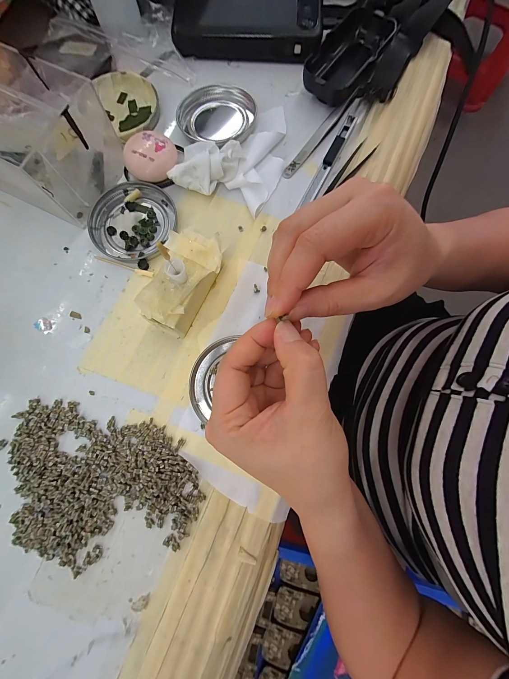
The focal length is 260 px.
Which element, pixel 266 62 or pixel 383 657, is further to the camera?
pixel 266 62

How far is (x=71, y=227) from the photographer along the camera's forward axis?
25.2 centimetres

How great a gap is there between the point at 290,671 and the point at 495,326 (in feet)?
1.872

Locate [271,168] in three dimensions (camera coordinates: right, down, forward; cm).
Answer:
(1.7, -17.0, 26.2)

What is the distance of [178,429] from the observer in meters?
0.215

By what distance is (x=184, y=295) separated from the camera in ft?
0.662

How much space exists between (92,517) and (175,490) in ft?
0.206

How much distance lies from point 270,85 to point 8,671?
0.546 meters

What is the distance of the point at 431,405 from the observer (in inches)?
8.22

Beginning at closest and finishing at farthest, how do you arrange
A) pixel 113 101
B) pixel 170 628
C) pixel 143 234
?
pixel 170 628 → pixel 143 234 → pixel 113 101

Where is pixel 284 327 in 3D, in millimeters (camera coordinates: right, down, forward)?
(17, -7, 146)

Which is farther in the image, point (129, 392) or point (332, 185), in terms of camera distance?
point (332, 185)

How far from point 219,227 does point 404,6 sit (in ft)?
1.002

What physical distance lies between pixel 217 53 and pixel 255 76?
47 millimetres

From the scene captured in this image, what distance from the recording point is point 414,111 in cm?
26.9

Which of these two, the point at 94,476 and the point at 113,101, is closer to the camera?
the point at 94,476

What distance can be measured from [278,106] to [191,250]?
0.202m

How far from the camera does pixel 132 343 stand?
0.228 metres

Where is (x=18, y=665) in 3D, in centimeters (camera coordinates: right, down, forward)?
(-16.4, 22.6, 18.3)

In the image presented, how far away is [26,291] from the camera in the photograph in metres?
0.237

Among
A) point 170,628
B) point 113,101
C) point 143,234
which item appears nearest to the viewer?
point 170,628

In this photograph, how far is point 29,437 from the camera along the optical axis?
0.209 metres

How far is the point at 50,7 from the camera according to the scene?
0.969 ft
